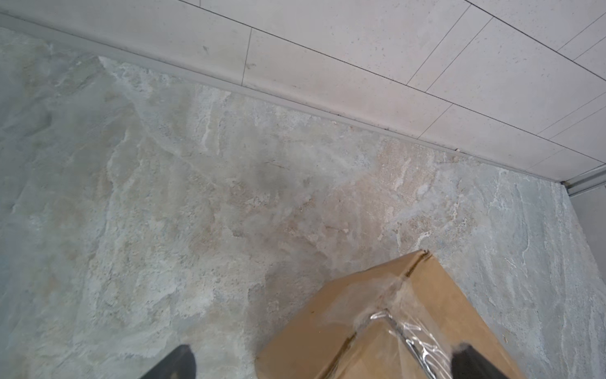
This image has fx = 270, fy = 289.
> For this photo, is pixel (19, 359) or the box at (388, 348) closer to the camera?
the box at (388, 348)
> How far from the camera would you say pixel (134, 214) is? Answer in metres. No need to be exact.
around 0.29 metres
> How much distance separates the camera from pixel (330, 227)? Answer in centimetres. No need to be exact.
around 36 centimetres
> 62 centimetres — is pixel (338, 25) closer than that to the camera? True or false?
true
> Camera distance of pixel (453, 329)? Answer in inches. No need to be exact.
around 7 inches
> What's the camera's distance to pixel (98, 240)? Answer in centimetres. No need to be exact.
around 27 centimetres
